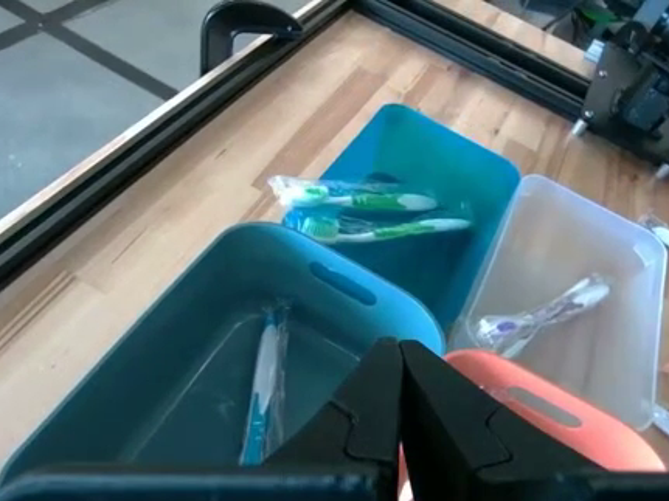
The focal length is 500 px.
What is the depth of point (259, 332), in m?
0.33
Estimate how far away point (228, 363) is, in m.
0.32
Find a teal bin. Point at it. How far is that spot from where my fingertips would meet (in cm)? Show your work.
Where the fingertips would meet: at (397, 370), depth: about 11.0 cm
Teal bin: at (152, 413), depth: about 29.0 cm
Forward = object depth - fingertip depth = 29.0 - 11.0 = 18.0 cm
Right of the fingertips: about -12.5 cm
Down from the fingertips: about 5.6 cm
Distance = sqrt(forward^2 + right^2 + down^2) = sqrt(18.0^2 + (-12.5)^2 + 5.6^2) = 22.6 cm
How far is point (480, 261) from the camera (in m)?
0.35
